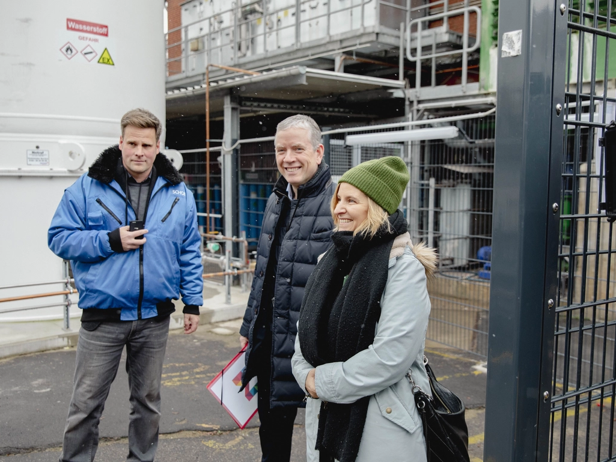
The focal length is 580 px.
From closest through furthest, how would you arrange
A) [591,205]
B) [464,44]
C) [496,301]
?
[496,301] < [591,205] < [464,44]

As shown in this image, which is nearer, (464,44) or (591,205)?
(591,205)

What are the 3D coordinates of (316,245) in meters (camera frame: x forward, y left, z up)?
(2.93, -0.04, -0.07)

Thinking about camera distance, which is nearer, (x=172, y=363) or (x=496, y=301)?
(x=496, y=301)

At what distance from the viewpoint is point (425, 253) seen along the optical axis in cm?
226

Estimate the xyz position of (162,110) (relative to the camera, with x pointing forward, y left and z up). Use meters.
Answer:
(7.41, 1.84, 1.53)

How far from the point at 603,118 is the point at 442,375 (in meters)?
3.82

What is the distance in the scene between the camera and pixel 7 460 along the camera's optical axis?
370 centimetres

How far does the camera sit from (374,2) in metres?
11.4

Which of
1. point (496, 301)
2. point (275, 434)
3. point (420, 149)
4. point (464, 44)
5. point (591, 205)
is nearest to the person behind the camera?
point (496, 301)

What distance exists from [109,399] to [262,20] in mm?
12395

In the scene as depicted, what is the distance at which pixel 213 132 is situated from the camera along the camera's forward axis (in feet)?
57.1

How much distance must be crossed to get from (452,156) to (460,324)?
6.29 ft

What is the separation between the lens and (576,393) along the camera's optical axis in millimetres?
2139

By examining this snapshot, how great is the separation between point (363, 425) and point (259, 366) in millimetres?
1080

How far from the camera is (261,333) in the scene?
307 centimetres

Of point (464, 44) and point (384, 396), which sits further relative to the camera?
point (464, 44)

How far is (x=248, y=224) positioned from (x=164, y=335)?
693 cm

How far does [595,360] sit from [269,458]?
153 inches

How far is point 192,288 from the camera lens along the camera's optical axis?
3423 millimetres

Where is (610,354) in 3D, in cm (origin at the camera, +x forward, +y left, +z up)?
(555, -295, -121)

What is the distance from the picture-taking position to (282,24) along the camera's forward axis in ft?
47.3

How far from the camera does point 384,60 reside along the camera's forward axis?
40.0 ft
